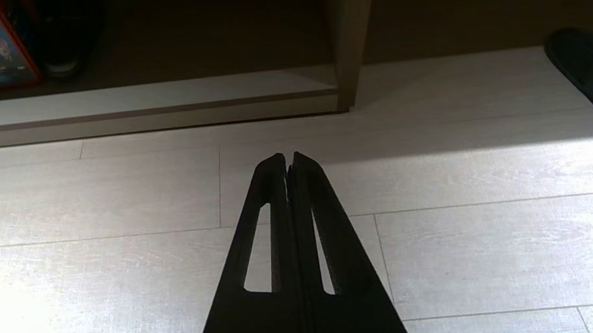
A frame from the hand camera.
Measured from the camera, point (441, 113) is 94.2 cm away.
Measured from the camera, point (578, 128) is 91.4 cm away.
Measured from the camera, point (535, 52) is 103.7 cm away.
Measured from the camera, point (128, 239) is 77.9 cm away.
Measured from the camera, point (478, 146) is 89.3 cm away.
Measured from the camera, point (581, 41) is 100.6 cm away.
